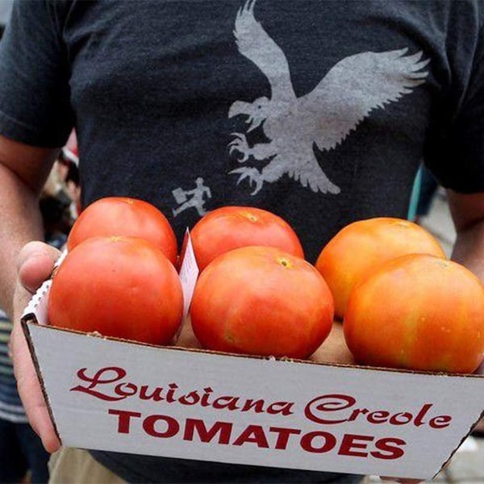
**what is distance of the spot at (142, 107) to the camera
Use cm.**
84.9

**What is the depth value of the red tomato at pixel (261, 304)? Use cm.**
63.0

**Is the spot at (291, 125) more remote from the camera than the white paper tag?**
yep

**Which object lies further away from the lens, the spot at (391, 47) or the spot at (75, 385)?**
spot at (391, 47)

**how far away is the white paper tag at pixel (188, 273) from the red tomato at pixel (261, 304)
Use cm.**
8.0

**Could you tell me how far apart the spot at (391, 47) and the spot at (291, 125) really are? Use cm.**
11.1

**how far is it the spot at (142, 107) to the spot at (75, 385)
Use cm.**
30.2

